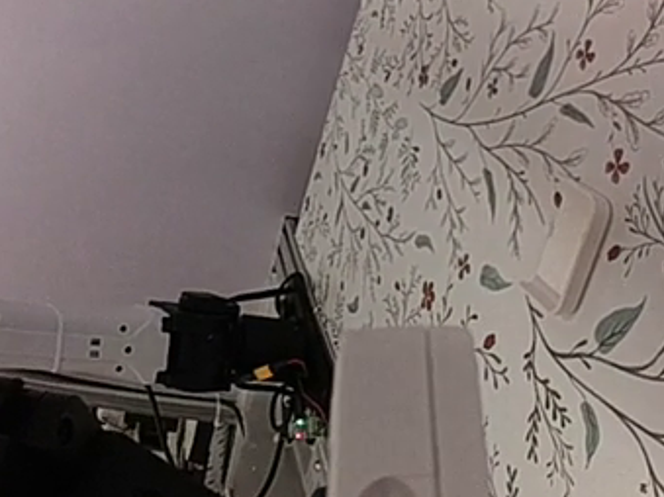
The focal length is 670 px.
Question: What's the distance from my viewpoint to pixel (x=112, y=466) (cm)?
Answer: 16.5 centimetres

Question: Could you estimate how far pixel (x=40, y=402) is from the camera (cm)?
Answer: 16.3 centimetres

Question: Depth reading at pixel (x=26, y=470) (cm)?
Answer: 15.1 centimetres

Question: Which is at less depth: pixel (x=8, y=151) or pixel (x=535, y=361)?
Answer: pixel (x=535, y=361)

Question: How far off is pixel (x=26, y=470) from pixel (x=8, y=151) (cm)?
Answer: 66.5 centimetres

